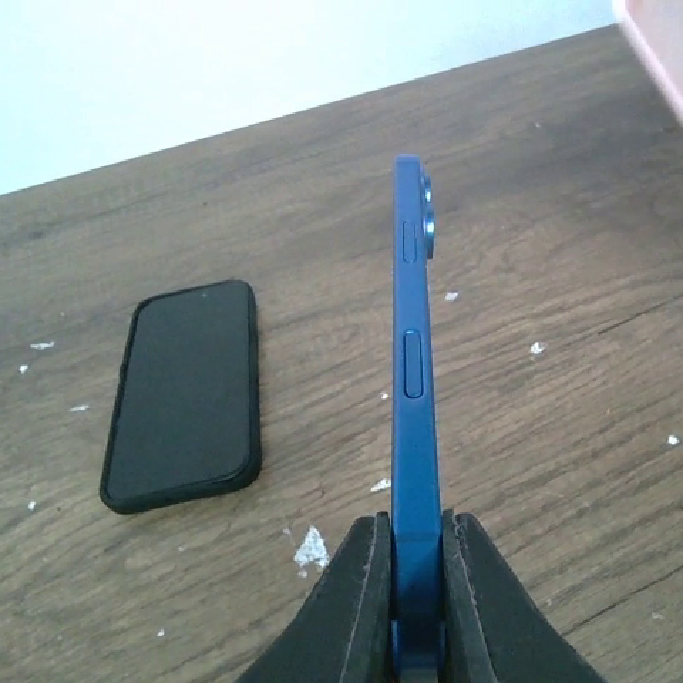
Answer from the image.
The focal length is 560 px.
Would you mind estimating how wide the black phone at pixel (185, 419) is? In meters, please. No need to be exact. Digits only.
0.08
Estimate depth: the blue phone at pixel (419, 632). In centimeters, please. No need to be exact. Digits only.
8
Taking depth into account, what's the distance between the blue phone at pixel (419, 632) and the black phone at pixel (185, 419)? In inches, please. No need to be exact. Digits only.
9
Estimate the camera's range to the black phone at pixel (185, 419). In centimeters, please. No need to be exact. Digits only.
29
